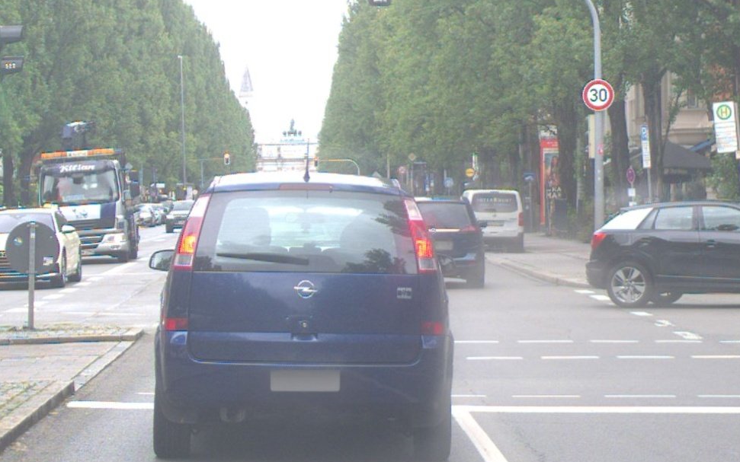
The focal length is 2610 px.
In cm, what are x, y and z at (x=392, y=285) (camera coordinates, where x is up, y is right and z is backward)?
(-29, 12, -1381)

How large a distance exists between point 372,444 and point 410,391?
1.12 feet

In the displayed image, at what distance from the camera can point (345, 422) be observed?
1410 centimetres

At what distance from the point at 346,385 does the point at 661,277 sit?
2336 cm

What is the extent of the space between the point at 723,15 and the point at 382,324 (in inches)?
1792

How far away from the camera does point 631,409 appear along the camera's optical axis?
18596mm

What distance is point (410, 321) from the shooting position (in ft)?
45.4

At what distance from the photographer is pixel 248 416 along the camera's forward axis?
545 inches

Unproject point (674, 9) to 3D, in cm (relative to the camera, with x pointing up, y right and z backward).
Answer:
(532, 734, -6322)

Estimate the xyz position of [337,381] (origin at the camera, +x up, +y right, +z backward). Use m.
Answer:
(-0.79, -0.17, -13.78)

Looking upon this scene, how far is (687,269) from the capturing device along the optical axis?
1432 inches

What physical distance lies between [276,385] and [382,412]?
609 millimetres

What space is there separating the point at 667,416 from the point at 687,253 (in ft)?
61.1

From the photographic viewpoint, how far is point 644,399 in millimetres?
19594

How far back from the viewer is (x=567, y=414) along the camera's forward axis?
18111 millimetres

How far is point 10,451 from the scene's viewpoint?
1413 cm

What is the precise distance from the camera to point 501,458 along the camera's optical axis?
587 inches
